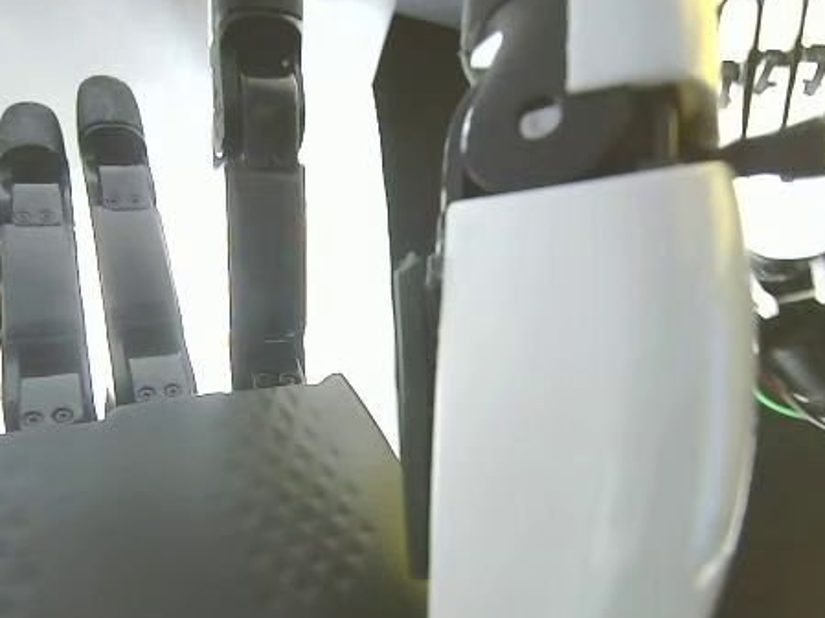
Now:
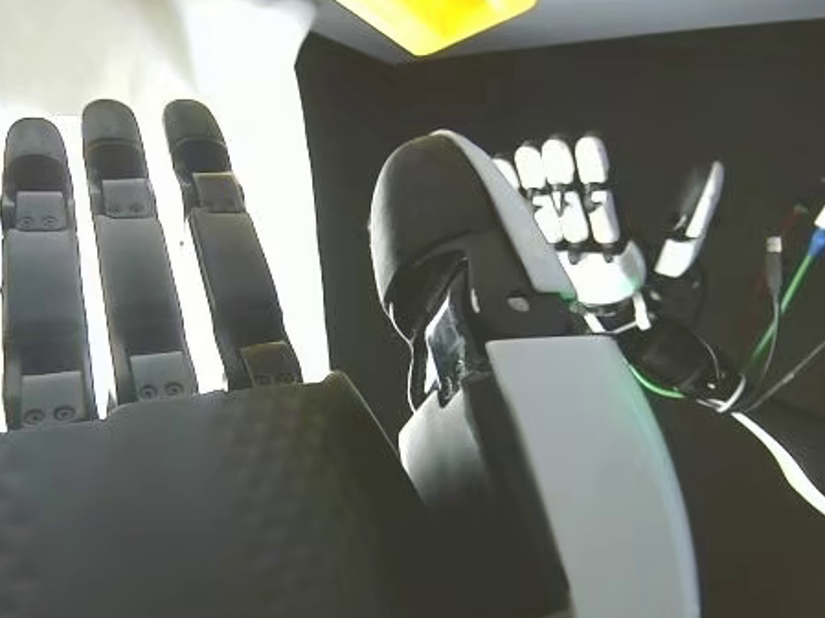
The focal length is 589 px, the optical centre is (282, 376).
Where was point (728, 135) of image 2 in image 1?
out of view
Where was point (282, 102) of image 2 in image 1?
[356, 118]
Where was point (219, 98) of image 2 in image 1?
hidden
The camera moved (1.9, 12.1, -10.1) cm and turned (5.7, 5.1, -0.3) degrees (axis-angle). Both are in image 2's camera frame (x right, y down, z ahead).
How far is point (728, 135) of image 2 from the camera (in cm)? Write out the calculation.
Match in image 1: out of view, so can't triangulate
Depth by eye ≈ 73.3 cm
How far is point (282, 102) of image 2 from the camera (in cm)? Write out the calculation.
Match in image 1: (356, 118)
Lens distortion: small
With the camera's turn undone = (356, 118) rotated by (-5.7, -5.1, 0.3) degrees = (303, 187)
Parallax in y = 187 - 102 = 85 px
Pixels from centre = 187 - 376 = -189 px
Depth = (focal length × move down - pixels from centre × move ahead) / parallax = (589 × 12.1 - (-189) × (-10.1)) / 85 = (7126.9 - 1908.9) / 85 = 5218 / 85 = 61.4 cm
